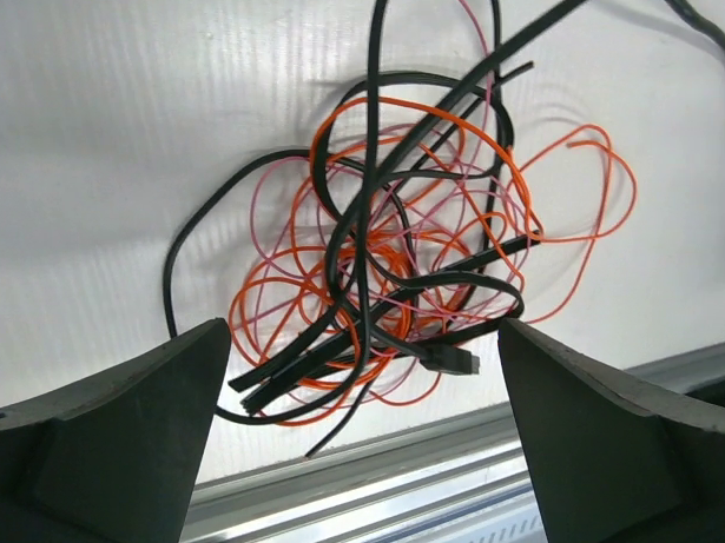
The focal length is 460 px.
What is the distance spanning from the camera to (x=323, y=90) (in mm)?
180

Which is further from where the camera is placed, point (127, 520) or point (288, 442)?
point (288, 442)

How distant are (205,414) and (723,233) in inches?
14.55

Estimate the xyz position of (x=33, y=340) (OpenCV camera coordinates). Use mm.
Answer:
(-127, 27, 178)

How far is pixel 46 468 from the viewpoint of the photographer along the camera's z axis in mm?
66

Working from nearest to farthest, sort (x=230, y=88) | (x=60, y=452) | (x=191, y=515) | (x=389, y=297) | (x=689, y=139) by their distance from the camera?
(x=60, y=452) < (x=230, y=88) < (x=389, y=297) < (x=191, y=515) < (x=689, y=139)

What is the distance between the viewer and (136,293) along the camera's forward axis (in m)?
0.185

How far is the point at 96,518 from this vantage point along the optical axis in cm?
7.8

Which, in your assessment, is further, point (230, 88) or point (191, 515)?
point (191, 515)

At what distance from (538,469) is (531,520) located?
0.338m

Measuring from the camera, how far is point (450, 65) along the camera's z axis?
7.73 inches

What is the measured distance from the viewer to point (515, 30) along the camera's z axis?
0.659 ft

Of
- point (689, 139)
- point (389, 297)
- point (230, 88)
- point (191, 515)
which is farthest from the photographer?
point (689, 139)

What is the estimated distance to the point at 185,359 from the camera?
0.376ft

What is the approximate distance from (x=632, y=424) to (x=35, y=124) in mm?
184

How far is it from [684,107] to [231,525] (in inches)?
13.86

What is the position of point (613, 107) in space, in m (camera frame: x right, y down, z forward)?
(0.132, -0.086, 0.241)

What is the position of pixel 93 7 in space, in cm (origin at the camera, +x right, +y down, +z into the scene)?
(-8.4, -8.2, 14.4)

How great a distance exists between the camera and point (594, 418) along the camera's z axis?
0.086 meters

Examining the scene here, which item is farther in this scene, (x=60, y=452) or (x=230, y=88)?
(x=230, y=88)

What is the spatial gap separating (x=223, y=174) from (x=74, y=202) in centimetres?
5.2

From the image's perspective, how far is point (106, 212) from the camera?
16.9 centimetres

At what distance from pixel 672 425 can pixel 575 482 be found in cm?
3.7
